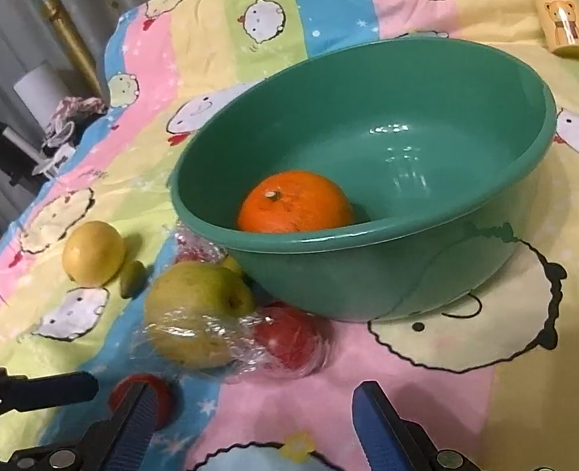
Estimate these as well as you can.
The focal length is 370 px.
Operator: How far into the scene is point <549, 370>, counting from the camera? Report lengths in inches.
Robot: 4.6
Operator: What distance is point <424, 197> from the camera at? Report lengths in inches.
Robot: 8.7
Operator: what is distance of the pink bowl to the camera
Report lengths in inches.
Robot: Not in the image.
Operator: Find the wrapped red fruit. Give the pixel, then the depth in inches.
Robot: <287, 340>, 5.9 inches
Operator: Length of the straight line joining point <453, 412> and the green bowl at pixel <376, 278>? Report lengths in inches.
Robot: 2.5
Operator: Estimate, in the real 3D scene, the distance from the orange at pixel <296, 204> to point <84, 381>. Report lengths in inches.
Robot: 6.1
